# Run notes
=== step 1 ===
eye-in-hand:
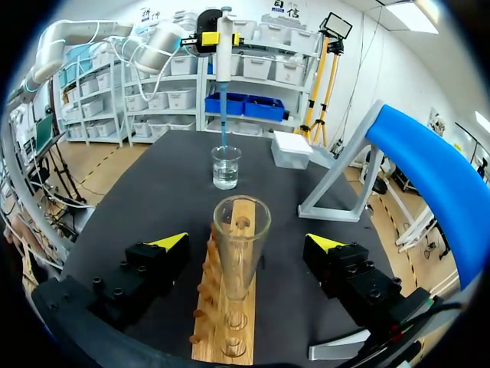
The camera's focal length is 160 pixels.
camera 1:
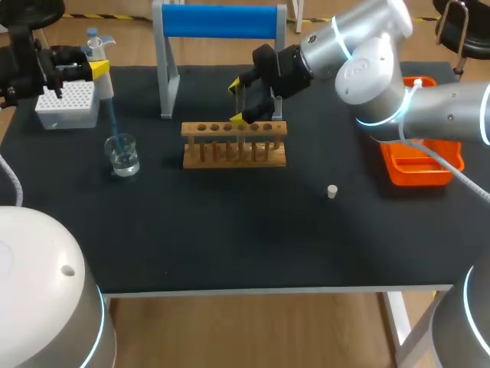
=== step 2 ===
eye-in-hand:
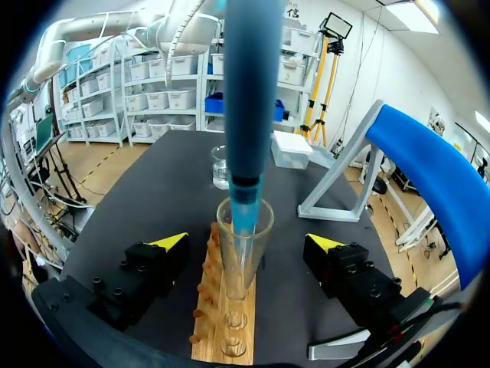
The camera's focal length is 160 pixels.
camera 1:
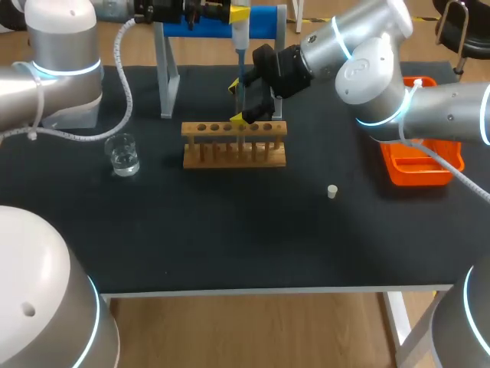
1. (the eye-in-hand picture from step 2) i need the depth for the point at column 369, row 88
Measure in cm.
166.9
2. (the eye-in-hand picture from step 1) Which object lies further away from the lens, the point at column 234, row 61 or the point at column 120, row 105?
point at column 120, row 105
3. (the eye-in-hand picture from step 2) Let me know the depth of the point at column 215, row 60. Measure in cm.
126.1
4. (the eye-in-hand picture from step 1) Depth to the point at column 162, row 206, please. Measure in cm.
30.5
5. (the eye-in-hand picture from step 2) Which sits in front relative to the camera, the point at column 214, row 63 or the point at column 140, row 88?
point at column 214, row 63
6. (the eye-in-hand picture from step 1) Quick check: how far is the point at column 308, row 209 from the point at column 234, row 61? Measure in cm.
155.5
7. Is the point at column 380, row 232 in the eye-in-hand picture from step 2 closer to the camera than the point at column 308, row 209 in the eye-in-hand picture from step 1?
Nope
